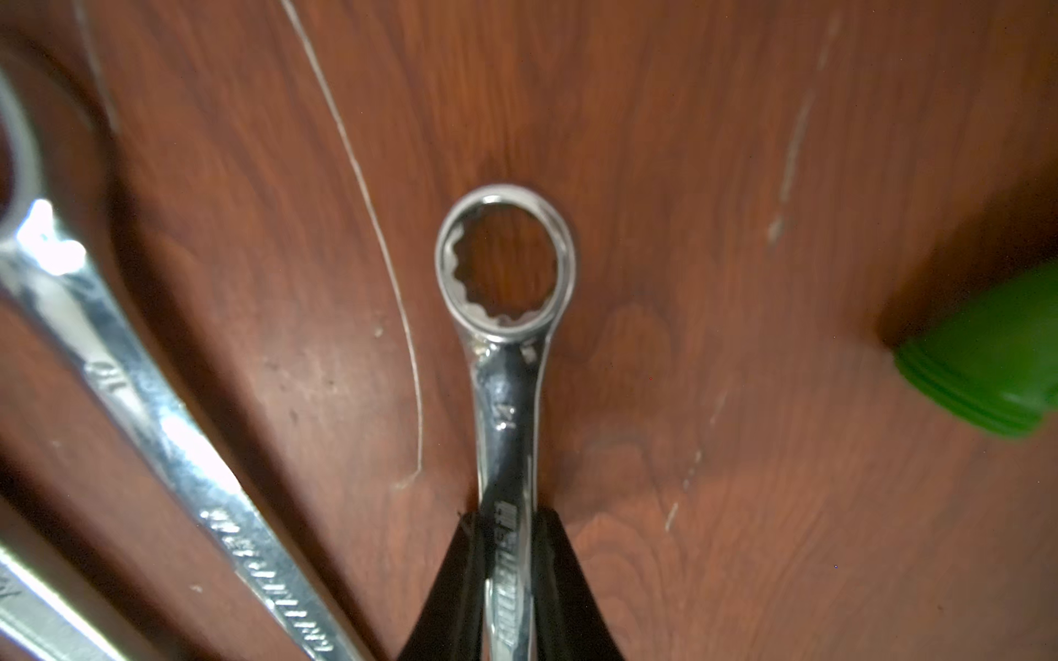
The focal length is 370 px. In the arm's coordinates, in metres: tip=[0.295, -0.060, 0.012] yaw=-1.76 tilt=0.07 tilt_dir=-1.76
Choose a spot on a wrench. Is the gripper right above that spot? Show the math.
Wrench: pixel (505, 345)
Spot straight below the gripper: (520, 539)
Offset right in the picture ≈ -0.003 m
Offset up in the picture ≈ 0.055 m
Picture right, in the arm's axes = (cos(yaw), sin(yaw)) = (cos(-1.76), sin(-1.76)) = (-0.188, -0.982)
Picture up, in the arm's axes = (-sin(yaw), cos(yaw)) = (0.982, -0.188)
Move = offset right × picture right + offset up × picture up = -0.003 × (-0.188, -0.982) + 0.055 × (0.982, -0.188) = (0.055, -0.007) m
New position = tip + move = (0.295, -0.060) + (0.055, -0.007) = (0.350, -0.067) m
Length of the move = √(0.055² + (-0.007)²) = 0.055 m
Lined up (within 0.02 m)? 0.055 ≥ 0.02, so no
